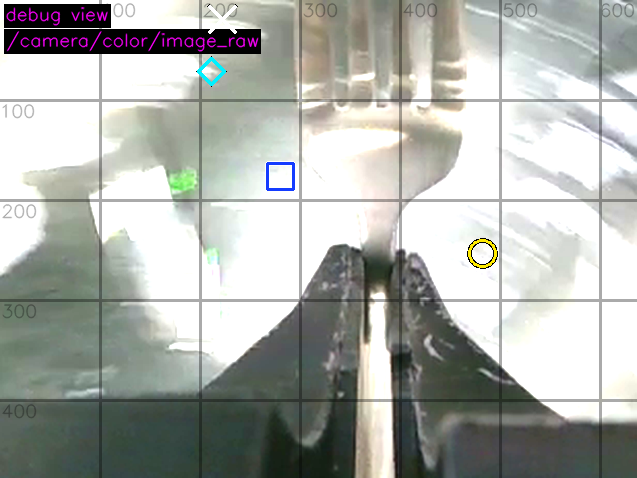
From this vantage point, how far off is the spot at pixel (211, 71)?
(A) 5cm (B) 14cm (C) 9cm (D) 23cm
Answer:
(D) 23cm
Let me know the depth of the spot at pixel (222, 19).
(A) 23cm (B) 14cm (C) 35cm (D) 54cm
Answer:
(A) 23cm
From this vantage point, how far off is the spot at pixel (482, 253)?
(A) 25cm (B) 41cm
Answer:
(A) 25cm
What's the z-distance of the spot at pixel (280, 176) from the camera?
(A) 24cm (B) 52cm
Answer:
(A) 24cm
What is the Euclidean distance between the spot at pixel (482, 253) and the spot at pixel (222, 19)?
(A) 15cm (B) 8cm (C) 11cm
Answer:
(C) 11cm
